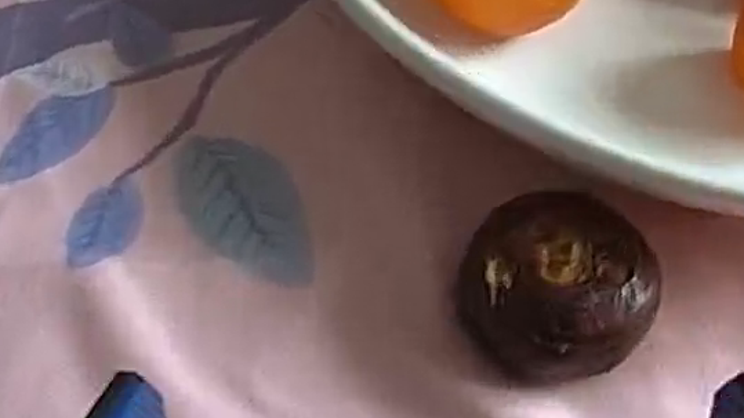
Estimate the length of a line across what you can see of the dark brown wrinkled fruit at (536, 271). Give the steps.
True span ~ 3.9 cm
Endpoints: (484, 219), (624, 359)
Span in pixels = sqrt((624 - 484)**2 + (359 - 219)**2) = 198 px
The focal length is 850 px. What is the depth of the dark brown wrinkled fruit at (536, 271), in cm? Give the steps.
Distance from the camera = focal length * true span / span in pixels = 850 * 3.9 / 198 = 16.7 cm
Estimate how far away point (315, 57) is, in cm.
21.4
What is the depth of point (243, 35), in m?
0.217
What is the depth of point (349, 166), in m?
0.195
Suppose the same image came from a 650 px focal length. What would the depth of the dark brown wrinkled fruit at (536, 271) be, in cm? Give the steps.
Distance from the camera = focal length * true span / span in pixels = 650 * 3.9 / 198 = 12.8 cm
